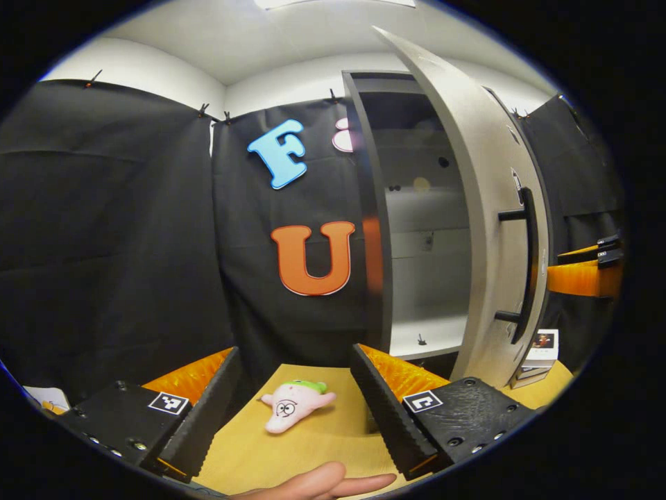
> What is the depth value of the open cabinet seen at (424,229)? A rough figure will do.
579 millimeters.
> Which one is deeper in the image, the cabinet door seen at (486,229) or the pink plush toy seen at (294,404)?
The pink plush toy.
> Along the viewing direction, how far away is the point at (341,101)? A rough figure will do.
776 millimeters.
> Tell me the distance from the viewpoint to the point at (468,146). A rough figure will do.
287 millimeters.
> Estimate the camera's range to the point at (192,377). A rough figure will do.
83 millimeters.
> Let me know whether the point at (204,199) is farther from the camera than 1000 millimeters. True or false?
False.
> Which is further off, the point at (139,312) or the point at (449,128)?
The point at (139,312).
